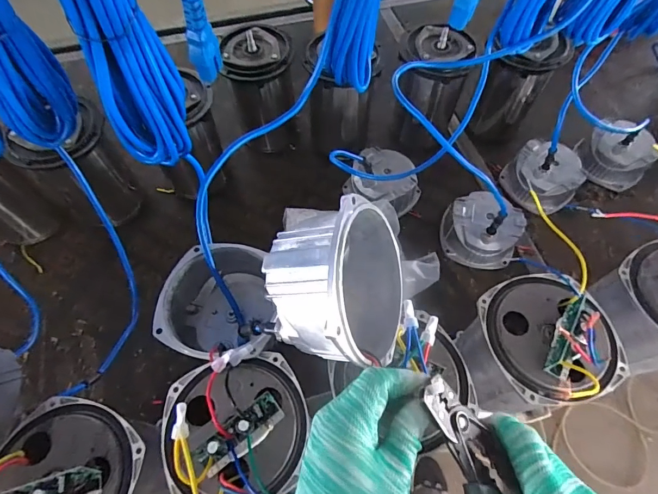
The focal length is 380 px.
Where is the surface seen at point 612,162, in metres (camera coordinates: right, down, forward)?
(0.548, -0.163, 0.743)

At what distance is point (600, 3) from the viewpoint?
46.4cm

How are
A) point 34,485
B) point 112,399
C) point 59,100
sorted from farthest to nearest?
point 112,399, point 59,100, point 34,485

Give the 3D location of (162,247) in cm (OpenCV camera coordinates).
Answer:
(-32.4, 0.2, 74.8)

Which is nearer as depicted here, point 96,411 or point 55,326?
point 96,411

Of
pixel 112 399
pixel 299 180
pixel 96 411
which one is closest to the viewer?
pixel 96 411

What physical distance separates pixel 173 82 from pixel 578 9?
1.625 feet

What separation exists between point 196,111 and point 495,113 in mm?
599

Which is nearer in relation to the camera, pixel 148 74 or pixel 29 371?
pixel 148 74

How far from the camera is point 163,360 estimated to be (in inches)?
24.64

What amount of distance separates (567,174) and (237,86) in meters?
0.628

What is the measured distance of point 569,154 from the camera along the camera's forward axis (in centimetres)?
74.0

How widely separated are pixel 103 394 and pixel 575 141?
3.246ft

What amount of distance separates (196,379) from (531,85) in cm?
75.7

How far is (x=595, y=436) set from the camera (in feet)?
4.383

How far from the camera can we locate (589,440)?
52.48 inches

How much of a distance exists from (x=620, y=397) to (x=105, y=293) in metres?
1.663

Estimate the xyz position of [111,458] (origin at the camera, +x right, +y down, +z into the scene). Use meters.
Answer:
(-0.195, 0.190, 0.345)

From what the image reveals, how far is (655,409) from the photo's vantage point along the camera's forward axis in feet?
4.394

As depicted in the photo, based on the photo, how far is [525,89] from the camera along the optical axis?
0.735m

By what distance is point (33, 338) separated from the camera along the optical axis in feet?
1.972

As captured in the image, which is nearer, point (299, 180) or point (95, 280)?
point (95, 280)

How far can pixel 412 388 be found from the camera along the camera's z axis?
28.0 centimetres
